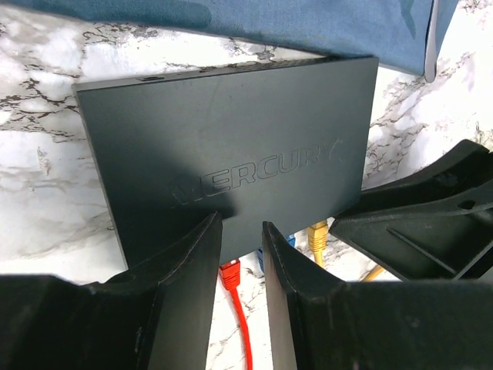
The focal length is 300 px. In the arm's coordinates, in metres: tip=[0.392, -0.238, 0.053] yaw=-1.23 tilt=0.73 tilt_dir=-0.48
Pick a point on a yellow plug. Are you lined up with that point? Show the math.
Yellow plug: at (317, 231)
Spot straight below the gripper: (226, 219)
Error right in the picture ≈ 0.078 m
Error up in the picture ≈ -0.037 m
Picture right, in the arm's axes = (cos(yaw), sin(yaw)) = (cos(-1.23), sin(-1.23)) = (0.334, -0.942)
Picture up, in the arm's axes = (-sin(yaw), cos(yaw)) = (0.942, 0.334)
Move = error right × picture right + error up × picture up = 0.078 × (0.334, -0.942) + (-0.037) × (0.942, 0.334) = (-0.009, -0.086) m
Target = tip + move = (0.392, -0.238) + (-0.009, -0.086) = (0.383, -0.324) m
Length of the move = √((-0.009)² + (-0.086)²) = 0.086 m
Lined up (within 0.02 m)? 0.086 ≥ 0.02, so no
